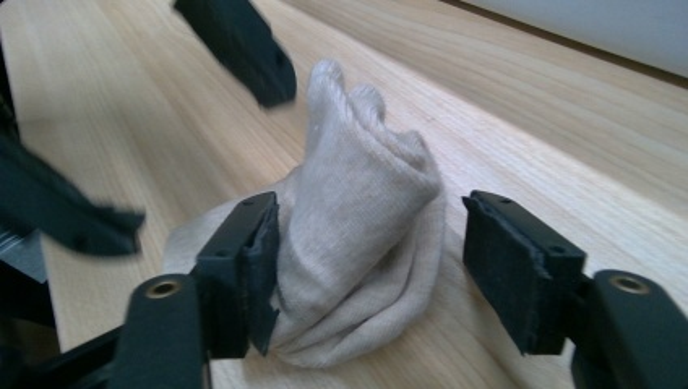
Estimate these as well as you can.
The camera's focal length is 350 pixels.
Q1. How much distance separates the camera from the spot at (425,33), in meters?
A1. 0.168 m

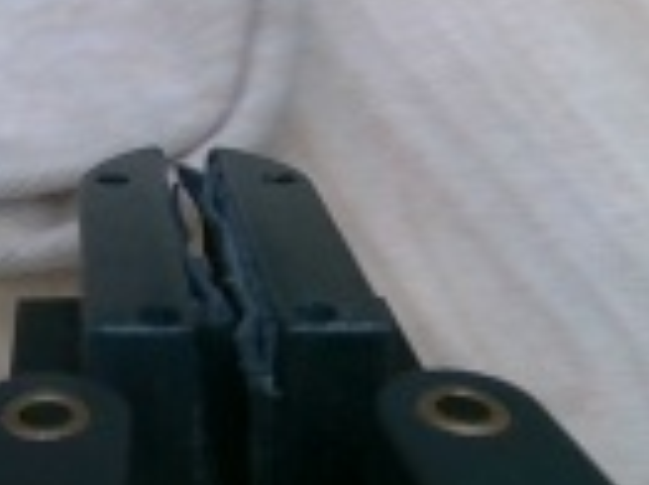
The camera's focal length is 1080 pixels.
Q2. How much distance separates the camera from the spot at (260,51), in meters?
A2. 0.122 m

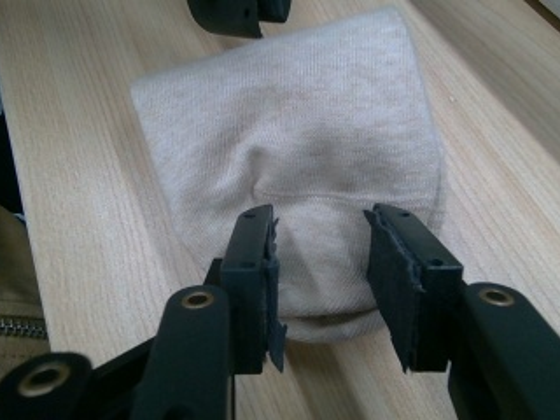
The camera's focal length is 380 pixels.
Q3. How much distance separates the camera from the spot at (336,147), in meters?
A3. 0.103 m

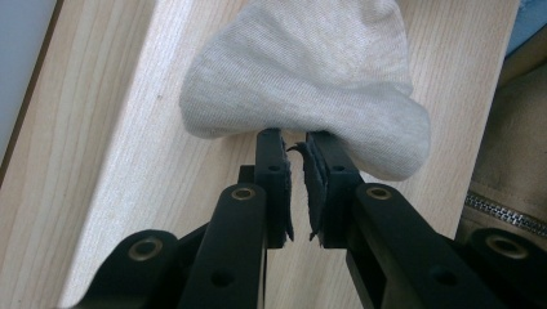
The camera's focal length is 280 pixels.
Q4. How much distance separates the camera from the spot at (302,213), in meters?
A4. 0.131 m

